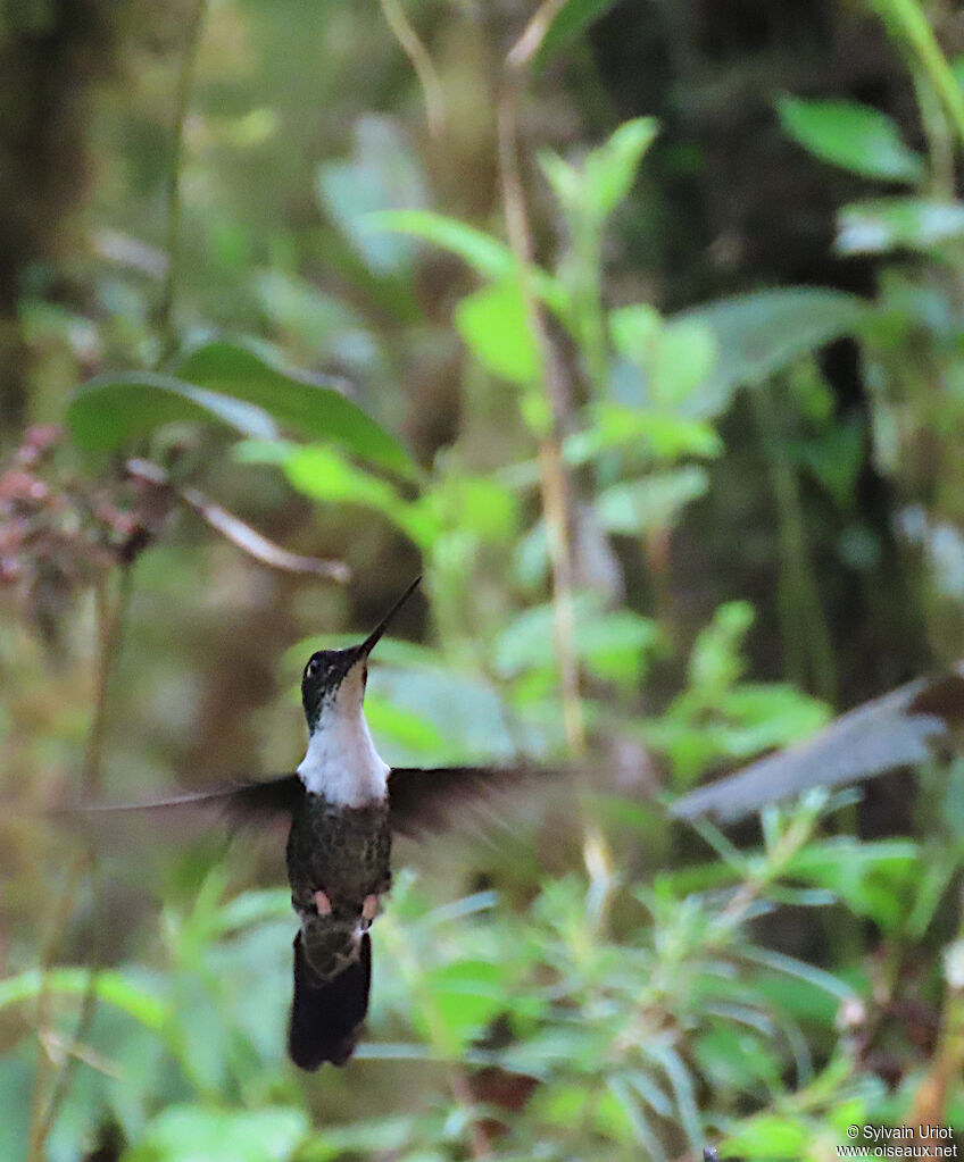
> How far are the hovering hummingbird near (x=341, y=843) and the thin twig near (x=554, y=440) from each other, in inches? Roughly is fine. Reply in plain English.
The real-world distance between the hovering hummingbird near (x=341, y=843) and the thin twig near (x=554, y=440) is approximately 9 in.
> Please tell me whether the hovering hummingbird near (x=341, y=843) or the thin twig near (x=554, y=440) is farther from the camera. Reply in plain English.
When the hovering hummingbird near (x=341, y=843) and the thin twig near (x=554, y=440) are compared by camera distance, the farther is the thin twig.
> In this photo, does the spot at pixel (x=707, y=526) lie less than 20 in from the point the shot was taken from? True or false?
False
